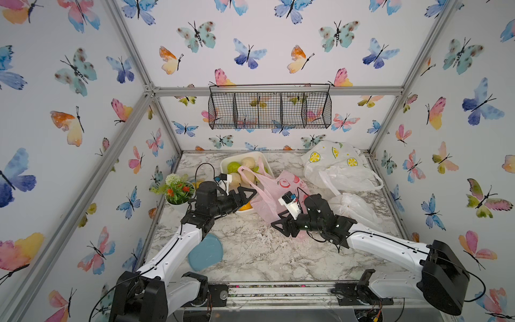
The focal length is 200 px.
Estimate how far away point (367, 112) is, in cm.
105.1
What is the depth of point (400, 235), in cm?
91.8
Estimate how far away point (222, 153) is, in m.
1.227
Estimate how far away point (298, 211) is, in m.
0.706
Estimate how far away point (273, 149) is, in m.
1.277
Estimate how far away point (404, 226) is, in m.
0.983
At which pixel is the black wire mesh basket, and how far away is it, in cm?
(310, 106), 99.5 cm
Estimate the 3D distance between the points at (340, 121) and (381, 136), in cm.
26.2
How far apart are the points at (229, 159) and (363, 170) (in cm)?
73.3
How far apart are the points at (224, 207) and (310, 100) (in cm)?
65.0
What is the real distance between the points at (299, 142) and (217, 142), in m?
0.498
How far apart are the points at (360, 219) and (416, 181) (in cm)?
36.1
